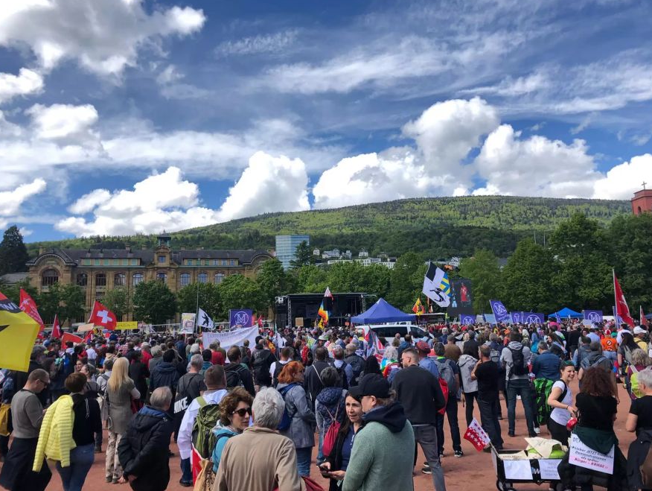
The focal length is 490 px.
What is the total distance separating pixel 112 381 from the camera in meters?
7.22

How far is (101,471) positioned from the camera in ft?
27.9

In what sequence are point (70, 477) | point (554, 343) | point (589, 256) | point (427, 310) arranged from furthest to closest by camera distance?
1. point (427, 310)
2. point (589, 256)
3. point (554, 343)
4. point (70, 477)

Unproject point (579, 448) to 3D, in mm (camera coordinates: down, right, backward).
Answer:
(2053, 2559, -4915)

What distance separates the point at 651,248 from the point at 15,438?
5049cm

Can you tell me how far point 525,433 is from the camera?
32.9 feet

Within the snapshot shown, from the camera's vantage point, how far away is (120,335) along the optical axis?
1398 inches

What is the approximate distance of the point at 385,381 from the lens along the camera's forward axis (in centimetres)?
395

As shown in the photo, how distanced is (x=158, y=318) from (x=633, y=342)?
244 ft

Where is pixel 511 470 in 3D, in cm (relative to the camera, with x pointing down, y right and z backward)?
(287, 237, -622)

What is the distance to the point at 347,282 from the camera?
254 ft

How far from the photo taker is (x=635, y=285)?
1694 inches

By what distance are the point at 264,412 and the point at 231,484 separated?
0.53 meters

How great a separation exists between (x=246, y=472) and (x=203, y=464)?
1.48 m

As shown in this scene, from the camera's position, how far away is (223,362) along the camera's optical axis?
387 inches

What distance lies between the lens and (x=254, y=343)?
15.8 m

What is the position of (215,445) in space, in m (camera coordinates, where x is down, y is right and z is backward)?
(1.81, -1.00, -4.44)

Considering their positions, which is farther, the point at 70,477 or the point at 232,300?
the point at 232,300

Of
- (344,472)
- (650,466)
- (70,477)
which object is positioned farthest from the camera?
(70,477)

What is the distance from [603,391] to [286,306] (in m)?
58.5

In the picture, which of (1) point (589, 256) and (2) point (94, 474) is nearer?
(2) point (94, 474)

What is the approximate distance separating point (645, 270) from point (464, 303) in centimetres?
3194
